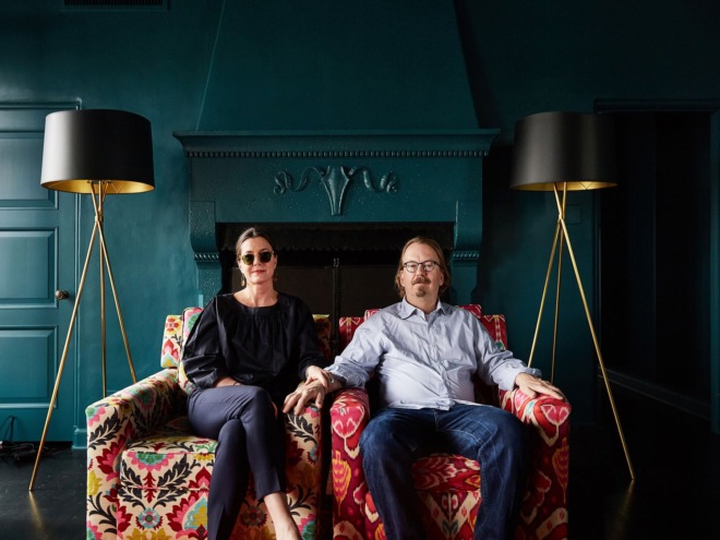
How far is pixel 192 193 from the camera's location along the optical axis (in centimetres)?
334

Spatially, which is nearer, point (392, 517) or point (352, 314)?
point (392, 517)

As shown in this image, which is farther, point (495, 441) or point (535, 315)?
point (535, 315)

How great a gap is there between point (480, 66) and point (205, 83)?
5.46 feet

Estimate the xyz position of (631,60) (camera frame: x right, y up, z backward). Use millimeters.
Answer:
(1637, 1265, -3623)

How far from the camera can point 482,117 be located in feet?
11.9

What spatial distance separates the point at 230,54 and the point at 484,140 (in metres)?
1.53

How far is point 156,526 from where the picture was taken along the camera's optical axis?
6.54 feet

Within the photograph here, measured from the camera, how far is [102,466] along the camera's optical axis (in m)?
1.98

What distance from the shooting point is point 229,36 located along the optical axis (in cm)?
341

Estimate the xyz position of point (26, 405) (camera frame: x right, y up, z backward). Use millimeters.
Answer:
(-1985, -806, -3512)

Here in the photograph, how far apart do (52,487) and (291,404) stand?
153 centimetres

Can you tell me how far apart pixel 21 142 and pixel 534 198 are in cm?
310

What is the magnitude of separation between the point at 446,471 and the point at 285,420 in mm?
572

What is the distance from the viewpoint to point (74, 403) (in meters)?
3.54

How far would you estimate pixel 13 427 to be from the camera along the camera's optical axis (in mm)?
3490

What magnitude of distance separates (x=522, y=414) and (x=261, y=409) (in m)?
0.91

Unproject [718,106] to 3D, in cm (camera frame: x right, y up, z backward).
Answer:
(219, 100, -367)

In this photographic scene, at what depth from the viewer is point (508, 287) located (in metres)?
3.61

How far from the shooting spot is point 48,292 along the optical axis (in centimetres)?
354
